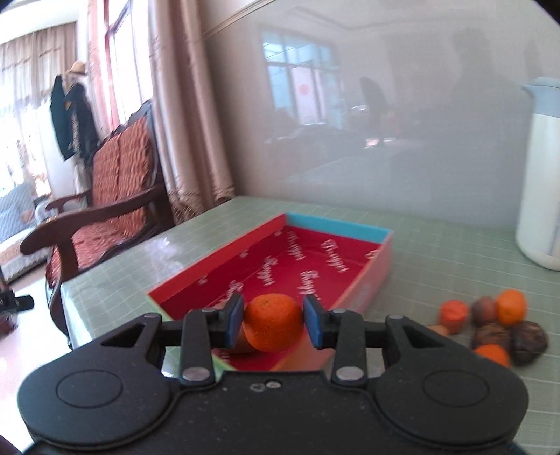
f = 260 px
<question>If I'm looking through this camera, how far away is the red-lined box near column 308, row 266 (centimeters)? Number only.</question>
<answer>35.7</answer>
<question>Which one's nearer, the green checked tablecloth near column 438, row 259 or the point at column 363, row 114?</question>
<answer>green checked tablecloth near column 438, row 259</answer>
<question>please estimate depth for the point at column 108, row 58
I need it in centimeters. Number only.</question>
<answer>133.1</answer>
